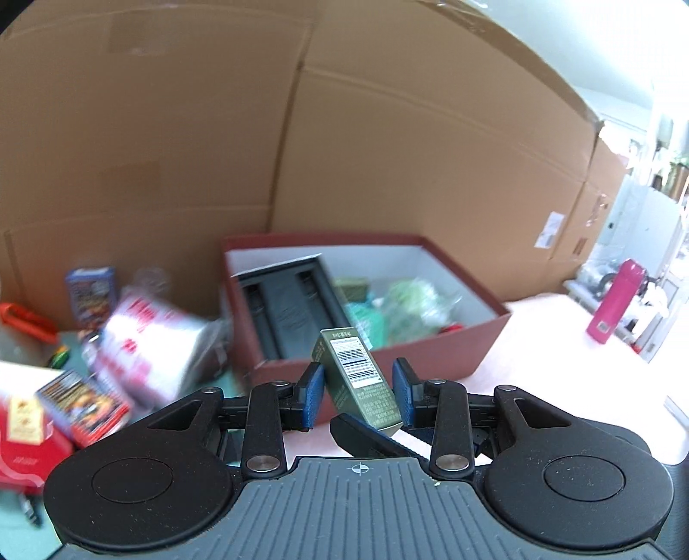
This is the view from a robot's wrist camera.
- When you look at this photo, can you tell me which of the two, pixel x=152, y=361 or the olive-green carton @ x=358, y=379, is positioned farther away from the camera that took it? Answer in JSON.
- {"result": "pixel x=152, y=361"}
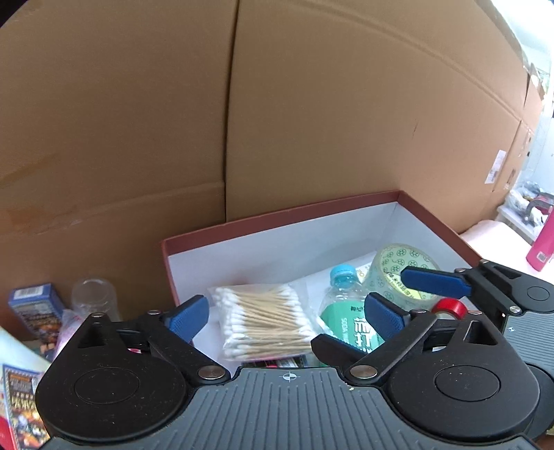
- When you look at this photo, can you tell me which of the two, pixel x=105, y=211 or the small red tape roll @ x=450, y=307, is positioned farther away from the camera that took it? Answer in JSON.
- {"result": "small red tape roll @ x=450, y=307"}
